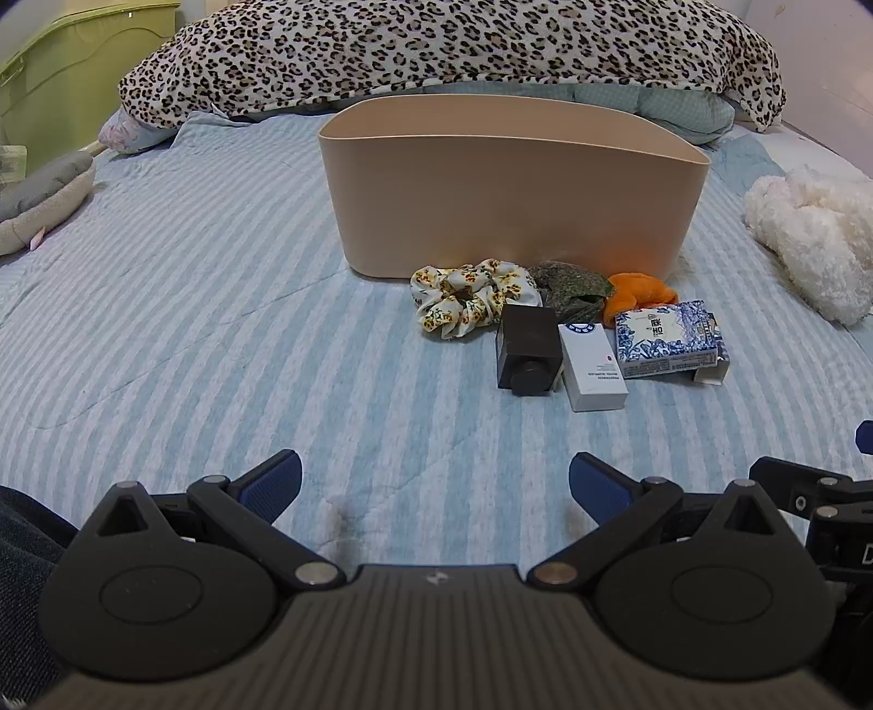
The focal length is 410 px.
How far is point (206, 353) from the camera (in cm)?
25.3
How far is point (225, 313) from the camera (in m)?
0.283
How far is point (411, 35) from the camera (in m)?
0.591
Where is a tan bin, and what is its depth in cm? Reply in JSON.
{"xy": [450, 178], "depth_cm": 23.9}
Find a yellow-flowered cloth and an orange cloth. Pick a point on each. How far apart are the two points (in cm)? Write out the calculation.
Yellow-flowered cloth: at (462, 299), depth ≈ 26.7 cm
Orange cloth: at (634, 289), depth ≈ 26.1 cm
Offset across the image ≈ 12.3 cm
Depth offset = 26.7 − 26.1 = 0.6 cm
Straight-line distance = √(offset across the image² + depth offset²) = √(12.3² + 0.6²) = 12.3 cm
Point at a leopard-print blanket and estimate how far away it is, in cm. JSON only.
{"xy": [259, 55], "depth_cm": 62.0}
